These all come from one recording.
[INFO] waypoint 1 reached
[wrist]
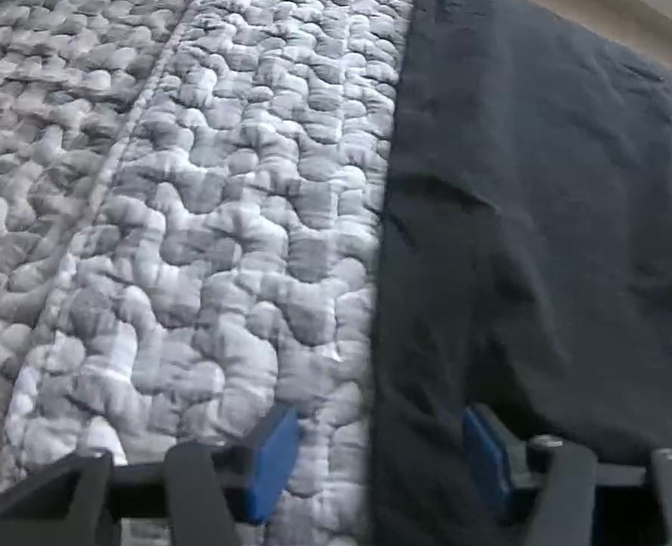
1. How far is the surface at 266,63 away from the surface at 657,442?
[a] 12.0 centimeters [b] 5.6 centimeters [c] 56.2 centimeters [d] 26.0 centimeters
d
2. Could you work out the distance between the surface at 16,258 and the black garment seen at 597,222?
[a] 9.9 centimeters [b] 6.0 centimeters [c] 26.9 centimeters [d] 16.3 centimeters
c
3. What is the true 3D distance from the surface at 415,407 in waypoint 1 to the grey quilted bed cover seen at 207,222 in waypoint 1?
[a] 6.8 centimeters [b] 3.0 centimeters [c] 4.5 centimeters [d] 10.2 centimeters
d
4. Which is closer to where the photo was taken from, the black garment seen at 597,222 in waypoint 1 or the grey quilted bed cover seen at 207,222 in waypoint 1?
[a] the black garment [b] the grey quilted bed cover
b
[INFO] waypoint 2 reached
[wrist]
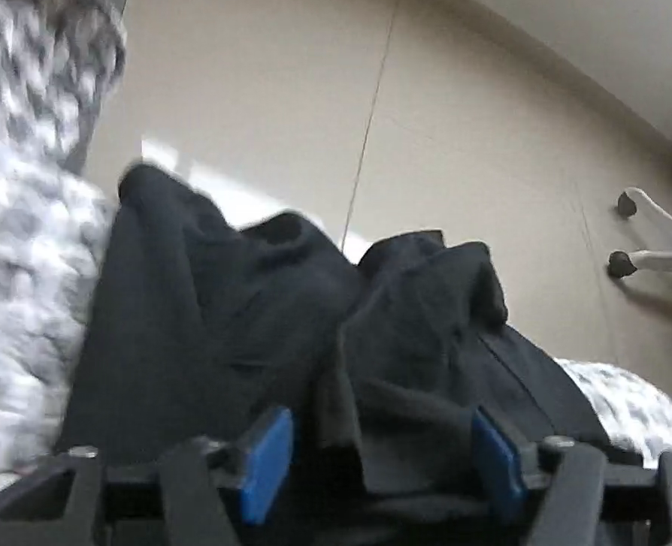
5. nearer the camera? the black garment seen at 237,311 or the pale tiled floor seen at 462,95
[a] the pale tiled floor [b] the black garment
b
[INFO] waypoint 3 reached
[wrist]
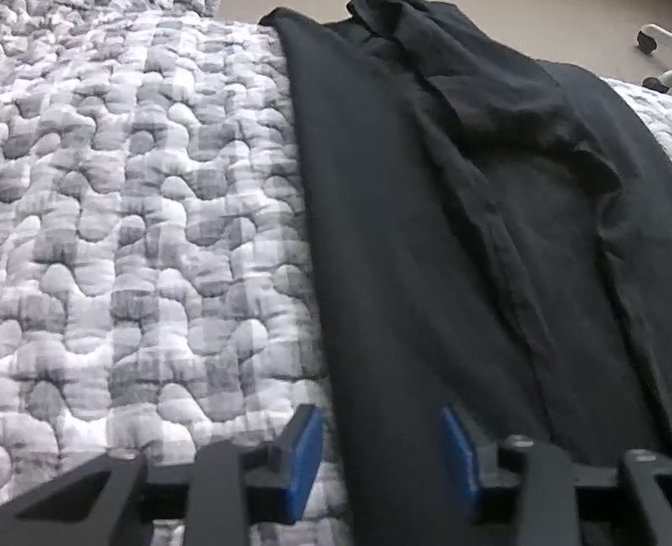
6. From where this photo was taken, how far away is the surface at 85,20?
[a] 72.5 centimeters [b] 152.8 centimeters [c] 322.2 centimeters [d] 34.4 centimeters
d
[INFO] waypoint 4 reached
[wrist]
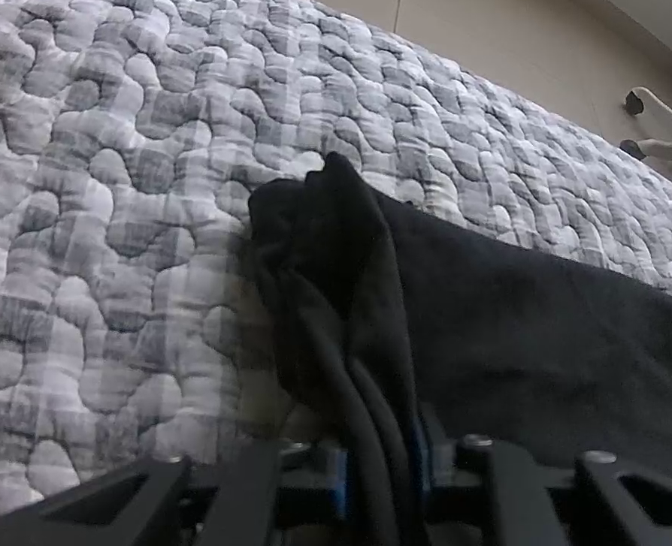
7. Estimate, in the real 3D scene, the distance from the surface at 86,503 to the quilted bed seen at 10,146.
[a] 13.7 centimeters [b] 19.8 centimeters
a
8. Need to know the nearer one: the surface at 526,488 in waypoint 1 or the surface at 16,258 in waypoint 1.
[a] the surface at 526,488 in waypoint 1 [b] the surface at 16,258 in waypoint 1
a
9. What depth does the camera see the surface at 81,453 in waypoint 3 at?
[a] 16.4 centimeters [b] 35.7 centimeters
a
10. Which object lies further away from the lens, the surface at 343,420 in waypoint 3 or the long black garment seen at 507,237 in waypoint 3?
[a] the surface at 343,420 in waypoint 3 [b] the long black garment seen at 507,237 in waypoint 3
b
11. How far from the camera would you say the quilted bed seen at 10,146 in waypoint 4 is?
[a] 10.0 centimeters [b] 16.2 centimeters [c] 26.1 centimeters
b
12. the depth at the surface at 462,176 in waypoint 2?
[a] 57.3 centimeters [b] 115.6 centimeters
b
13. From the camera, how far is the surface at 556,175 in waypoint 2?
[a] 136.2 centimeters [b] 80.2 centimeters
a
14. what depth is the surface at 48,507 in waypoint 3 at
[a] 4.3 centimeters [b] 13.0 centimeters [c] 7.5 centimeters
c
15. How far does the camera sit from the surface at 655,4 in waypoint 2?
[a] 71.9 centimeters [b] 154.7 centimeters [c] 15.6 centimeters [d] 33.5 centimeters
b
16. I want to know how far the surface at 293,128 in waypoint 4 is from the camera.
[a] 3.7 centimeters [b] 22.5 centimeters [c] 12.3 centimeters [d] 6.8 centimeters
b
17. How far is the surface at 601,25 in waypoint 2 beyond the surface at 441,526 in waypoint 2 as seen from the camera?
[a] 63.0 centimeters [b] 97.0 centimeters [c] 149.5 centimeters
c
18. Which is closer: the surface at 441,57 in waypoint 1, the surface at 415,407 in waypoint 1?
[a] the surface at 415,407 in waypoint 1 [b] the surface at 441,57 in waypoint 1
a
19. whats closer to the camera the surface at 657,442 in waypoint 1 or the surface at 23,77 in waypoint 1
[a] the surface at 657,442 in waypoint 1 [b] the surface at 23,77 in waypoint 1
a
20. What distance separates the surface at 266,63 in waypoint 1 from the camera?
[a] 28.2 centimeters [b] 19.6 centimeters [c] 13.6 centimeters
a
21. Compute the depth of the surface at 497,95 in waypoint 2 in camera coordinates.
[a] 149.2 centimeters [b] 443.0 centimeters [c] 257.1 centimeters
a
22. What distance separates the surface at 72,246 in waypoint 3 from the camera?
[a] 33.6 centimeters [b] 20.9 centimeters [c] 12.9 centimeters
b
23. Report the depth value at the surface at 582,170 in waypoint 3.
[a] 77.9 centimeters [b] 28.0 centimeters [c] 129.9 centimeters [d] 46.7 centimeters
b
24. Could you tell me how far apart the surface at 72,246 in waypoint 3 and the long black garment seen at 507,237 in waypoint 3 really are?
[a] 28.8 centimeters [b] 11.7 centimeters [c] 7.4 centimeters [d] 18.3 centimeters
d
